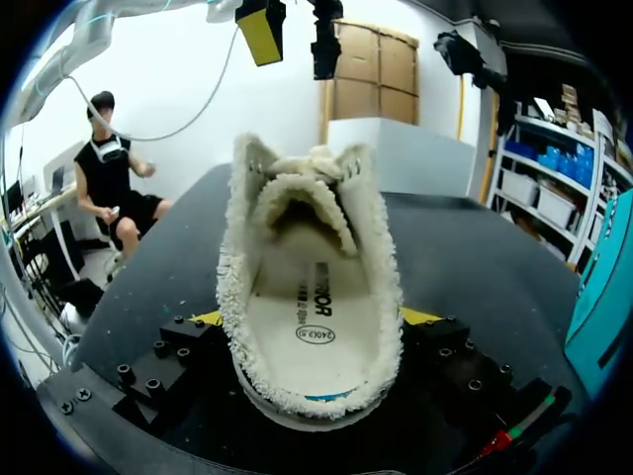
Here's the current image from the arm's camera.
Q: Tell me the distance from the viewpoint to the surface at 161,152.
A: Roughly 1.24 metres from the viewpoint.
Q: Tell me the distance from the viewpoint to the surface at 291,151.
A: Roughly 1.47 metres from the viewpoint.
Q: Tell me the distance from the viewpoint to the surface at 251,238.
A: Roughly 0.11 metres from the viewpoint.
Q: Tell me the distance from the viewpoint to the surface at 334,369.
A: Roughly 0.06 metres from the viewpoint.
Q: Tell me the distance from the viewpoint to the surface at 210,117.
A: Roughly 1.22 metres from the viewpoint.
